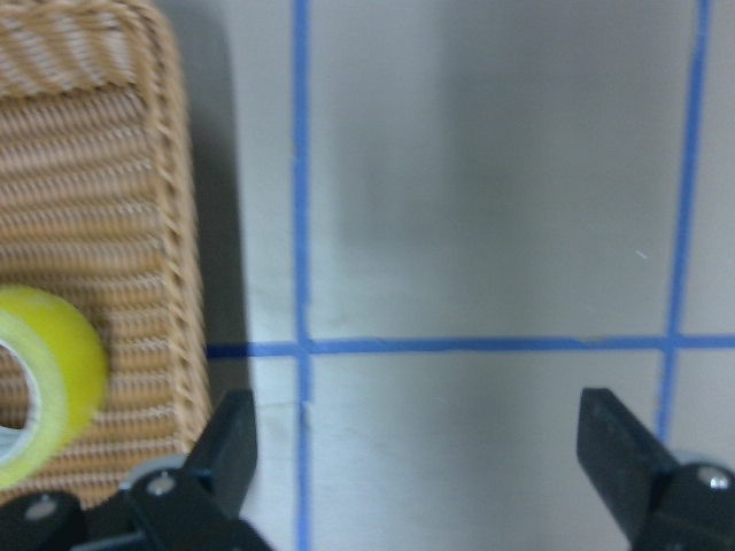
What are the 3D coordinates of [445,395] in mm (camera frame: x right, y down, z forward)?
(45, 81, 359)

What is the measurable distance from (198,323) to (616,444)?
241 millimetres

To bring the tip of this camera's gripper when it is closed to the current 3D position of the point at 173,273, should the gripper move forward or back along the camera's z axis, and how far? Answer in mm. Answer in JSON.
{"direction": "forward", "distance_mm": 144}

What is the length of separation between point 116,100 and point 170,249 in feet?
0.33

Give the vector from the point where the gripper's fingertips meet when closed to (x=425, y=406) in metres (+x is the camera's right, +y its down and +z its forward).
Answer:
(0.021, 0.051, 0.200)

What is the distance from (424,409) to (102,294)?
22.0 cm

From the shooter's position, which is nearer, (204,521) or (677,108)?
(204,521)

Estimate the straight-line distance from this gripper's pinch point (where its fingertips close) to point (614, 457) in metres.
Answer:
0.06

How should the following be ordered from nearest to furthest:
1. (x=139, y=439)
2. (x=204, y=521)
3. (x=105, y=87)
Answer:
1. (x=204, y=521)
2. (x=105, y=87)
3. (x=139, y=439)

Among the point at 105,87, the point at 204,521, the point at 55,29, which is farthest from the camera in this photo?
the point at 105,87

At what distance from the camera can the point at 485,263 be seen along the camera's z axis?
0.34m

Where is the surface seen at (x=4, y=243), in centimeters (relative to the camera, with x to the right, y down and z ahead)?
(-23.1, -1.8, 33.2)

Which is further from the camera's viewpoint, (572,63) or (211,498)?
(572,63)

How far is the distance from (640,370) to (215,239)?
0.955 feet

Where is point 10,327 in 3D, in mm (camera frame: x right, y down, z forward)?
(-206, 31, 302)

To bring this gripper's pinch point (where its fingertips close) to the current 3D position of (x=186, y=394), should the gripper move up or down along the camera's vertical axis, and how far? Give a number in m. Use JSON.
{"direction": "down", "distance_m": 0.031}

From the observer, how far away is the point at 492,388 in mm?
358

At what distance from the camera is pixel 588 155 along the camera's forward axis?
1.100 ft

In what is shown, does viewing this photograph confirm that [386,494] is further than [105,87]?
Yes

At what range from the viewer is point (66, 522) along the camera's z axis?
9.1cm

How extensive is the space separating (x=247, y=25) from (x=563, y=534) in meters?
0.40

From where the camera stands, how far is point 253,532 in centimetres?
8.1

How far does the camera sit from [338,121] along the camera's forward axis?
0.33 metres

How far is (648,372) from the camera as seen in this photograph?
357mm

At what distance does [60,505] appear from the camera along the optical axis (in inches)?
3.71

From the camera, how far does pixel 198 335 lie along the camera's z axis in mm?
306

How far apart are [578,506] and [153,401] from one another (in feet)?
0.97
